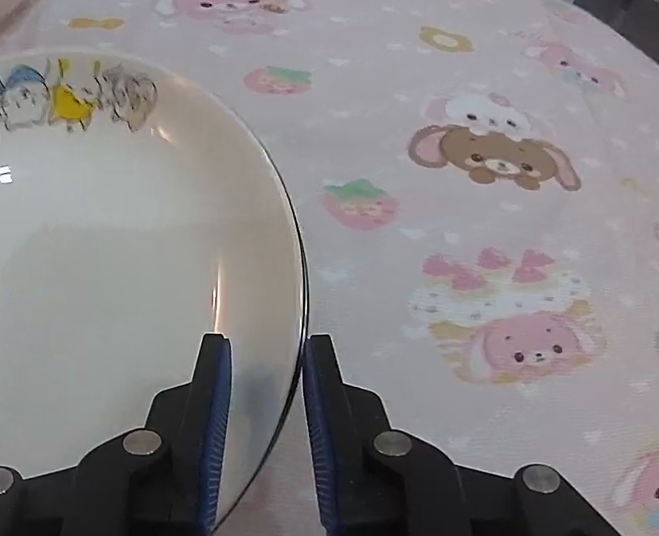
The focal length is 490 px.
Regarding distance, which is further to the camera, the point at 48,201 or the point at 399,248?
the point at 399,248

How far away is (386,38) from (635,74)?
0.211m

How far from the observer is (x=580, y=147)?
0.821 ft

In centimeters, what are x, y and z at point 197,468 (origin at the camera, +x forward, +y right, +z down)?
(7.7, -2.1, 3.5)

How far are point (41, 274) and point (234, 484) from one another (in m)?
0.108

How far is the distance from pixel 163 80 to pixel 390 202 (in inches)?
4.21

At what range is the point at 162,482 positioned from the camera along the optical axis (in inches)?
2.87

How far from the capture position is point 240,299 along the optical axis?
147 mm

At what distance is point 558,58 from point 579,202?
125mm

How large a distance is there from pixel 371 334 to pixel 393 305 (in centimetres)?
1.5

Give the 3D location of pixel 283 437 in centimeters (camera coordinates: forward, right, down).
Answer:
(16.2, -1.5, 5.9)

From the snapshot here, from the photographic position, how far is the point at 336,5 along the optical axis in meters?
0.272

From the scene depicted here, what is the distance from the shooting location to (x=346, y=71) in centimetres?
24.5

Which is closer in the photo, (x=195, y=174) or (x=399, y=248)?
(x=195, y=174)

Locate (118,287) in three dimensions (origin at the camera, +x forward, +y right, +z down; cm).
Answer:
(16.0, -7.3, 0.8)

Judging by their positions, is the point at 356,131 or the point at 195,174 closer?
the point at 195,174

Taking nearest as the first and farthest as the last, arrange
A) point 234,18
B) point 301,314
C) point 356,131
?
1. point 301,314
2. point 356,131
3. point 234,18

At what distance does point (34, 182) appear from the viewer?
16.9cm

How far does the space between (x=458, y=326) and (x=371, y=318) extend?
0.036 metres

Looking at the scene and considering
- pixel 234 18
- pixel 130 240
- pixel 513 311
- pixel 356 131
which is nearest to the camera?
pixel 130 240

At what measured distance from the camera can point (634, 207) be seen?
0.239m

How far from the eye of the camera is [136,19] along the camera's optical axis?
244 mm

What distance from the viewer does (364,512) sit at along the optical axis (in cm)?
7.2
